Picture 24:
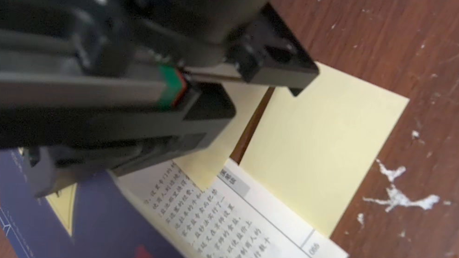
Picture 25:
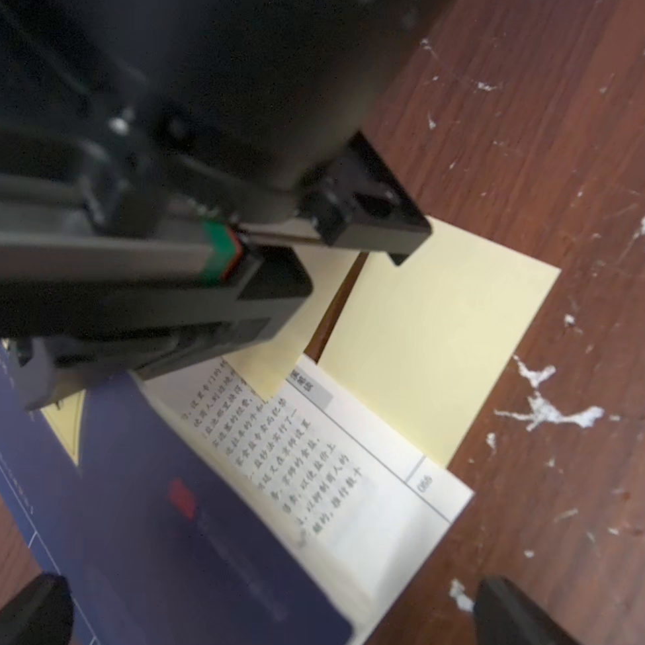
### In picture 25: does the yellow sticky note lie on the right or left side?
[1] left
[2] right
[2]

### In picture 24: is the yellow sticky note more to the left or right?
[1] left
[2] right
[2]

